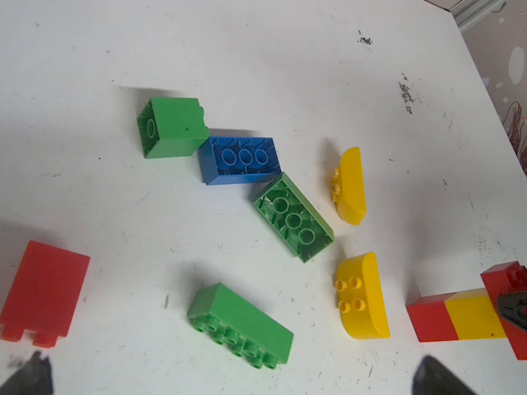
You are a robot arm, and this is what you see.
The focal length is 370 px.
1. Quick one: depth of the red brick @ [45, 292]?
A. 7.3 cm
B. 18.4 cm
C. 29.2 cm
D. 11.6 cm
B
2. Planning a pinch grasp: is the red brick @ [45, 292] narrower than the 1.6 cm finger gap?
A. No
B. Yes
A
